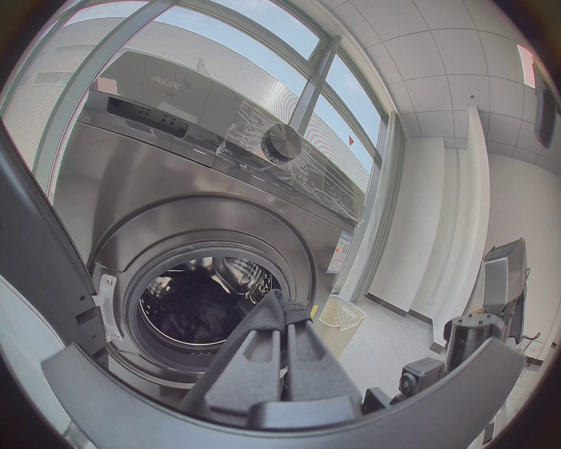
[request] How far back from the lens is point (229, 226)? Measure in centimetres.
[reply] 21.6 cm
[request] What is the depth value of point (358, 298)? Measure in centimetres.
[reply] 180.1 cm
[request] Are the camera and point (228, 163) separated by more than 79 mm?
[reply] Yes
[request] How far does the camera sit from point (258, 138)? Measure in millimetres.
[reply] 195 mm
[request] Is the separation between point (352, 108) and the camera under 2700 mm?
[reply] Yes
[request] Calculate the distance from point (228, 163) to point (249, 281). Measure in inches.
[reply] 21.1 in
